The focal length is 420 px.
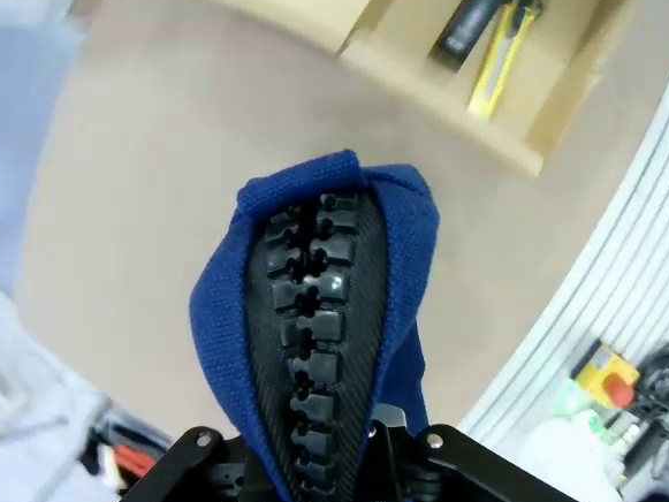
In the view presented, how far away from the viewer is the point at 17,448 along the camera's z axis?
182.6 centimetres

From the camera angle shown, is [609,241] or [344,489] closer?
[344,489]

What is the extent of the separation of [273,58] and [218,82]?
60mm

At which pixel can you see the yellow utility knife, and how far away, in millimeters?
(495,56), 354 millimeters

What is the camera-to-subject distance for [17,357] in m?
1.612

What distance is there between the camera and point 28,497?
6.502ft

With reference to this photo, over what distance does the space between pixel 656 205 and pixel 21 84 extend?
199.5 centimetres

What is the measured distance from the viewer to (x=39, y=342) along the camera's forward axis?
487mm

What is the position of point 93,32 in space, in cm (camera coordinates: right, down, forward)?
(-27.4, -25.3, 37.6)

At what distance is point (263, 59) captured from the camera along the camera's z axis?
37.5 cm

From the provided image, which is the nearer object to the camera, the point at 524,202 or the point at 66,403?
the point at 524,202

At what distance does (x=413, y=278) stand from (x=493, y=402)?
0.595m

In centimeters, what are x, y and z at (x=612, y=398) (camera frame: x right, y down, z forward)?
(39.7, 20.7, 47.6)

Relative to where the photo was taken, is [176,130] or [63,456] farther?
[63,456]

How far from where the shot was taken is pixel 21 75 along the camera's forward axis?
1240 mm

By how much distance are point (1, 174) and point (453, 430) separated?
6.401 feet

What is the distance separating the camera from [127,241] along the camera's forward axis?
0.434m

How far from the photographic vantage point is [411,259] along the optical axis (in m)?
0.092
